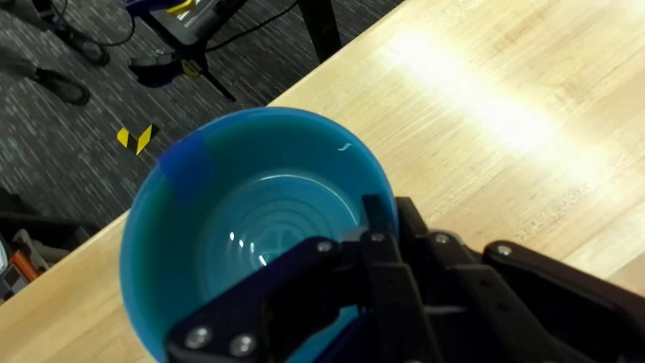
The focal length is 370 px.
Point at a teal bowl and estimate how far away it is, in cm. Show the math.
Pixel: (156, 262)
Endpoints: (121, 281), (359, 140)
Size in pixels = √((359 - 121)² + (281 - 140)²) = 277 px
Real size ≈ 12.4 cm
Depth = focal length × real size / size in pixels = 370 × 12.4 / 277 = 16.6 cm
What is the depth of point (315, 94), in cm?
35.8
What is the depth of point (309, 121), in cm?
18.0
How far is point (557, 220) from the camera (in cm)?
29.5
